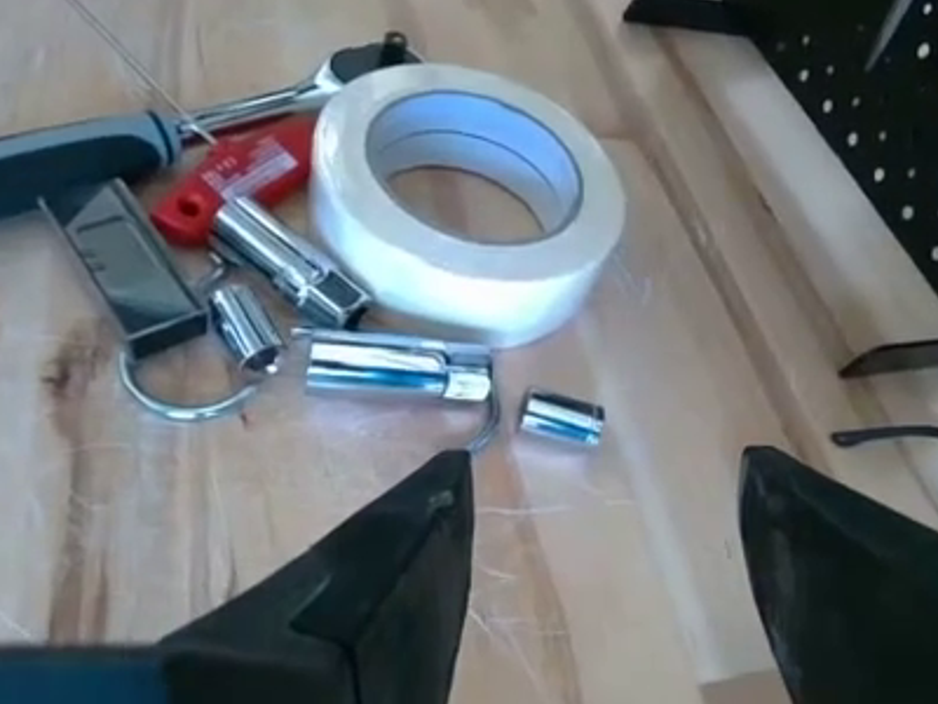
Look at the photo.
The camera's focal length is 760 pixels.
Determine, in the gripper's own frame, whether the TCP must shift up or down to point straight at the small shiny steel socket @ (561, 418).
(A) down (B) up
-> (A) down
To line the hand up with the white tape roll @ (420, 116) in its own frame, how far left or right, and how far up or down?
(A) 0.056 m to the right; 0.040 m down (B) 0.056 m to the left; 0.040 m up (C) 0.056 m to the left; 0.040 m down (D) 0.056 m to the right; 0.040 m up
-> (B) 0.056 m to the left; 0.040 m up
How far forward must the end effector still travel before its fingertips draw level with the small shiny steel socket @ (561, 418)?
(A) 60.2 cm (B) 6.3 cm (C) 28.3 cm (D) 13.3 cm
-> (D) 13.3 cm
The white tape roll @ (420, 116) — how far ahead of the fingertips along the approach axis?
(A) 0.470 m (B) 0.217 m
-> (B) 0.217 m
